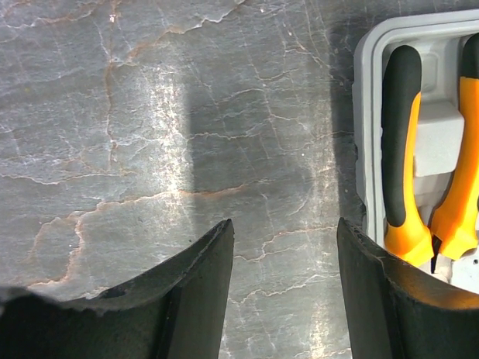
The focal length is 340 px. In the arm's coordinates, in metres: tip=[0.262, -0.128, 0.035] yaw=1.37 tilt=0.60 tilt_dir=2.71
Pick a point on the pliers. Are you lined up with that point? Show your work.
Pliers: at (415, 242)
Going straight down, the gripper lands at: (277, 208)
Error right in the image ≈ 0.065 m
Error up in the image ≈ -0.012 m
Image right, in the arm's axes = (cos(yaw), sin(yaw)) = (cos(1.37), sin(1.37)) = (0.199, 0.980)
Image up, in the arm's axes = (-sin(yaw), cos(yaw)) = (-0.980, 0.199)
Move = error right × image right + error up × image up = 0.065 × (0.199, 0.980) + (-0.012) × (-0.980, 0.199) = (0.025, 0.061) m
Goal = tip + move = (0.262, -0.128) + (0.025, 0.061) = (0.287, -0.067) m
Length of the move = √(0.025² + 0.061²) = 0.066 m
Lined up (within 0.02 m)? 0.066 ≥ 0.02, so no
